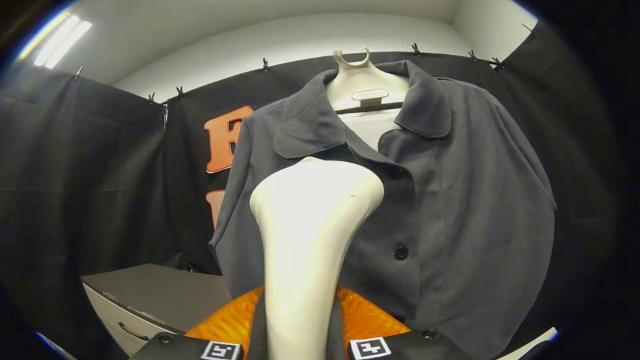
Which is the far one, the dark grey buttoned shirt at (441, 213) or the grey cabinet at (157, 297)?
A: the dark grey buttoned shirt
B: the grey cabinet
B

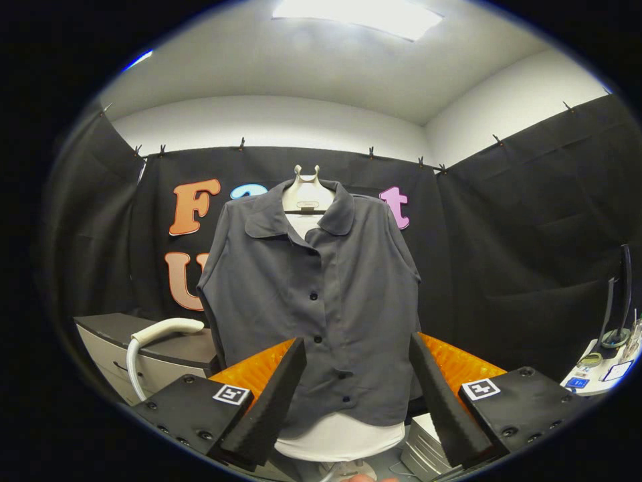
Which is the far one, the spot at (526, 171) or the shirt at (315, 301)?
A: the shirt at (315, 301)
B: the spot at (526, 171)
B

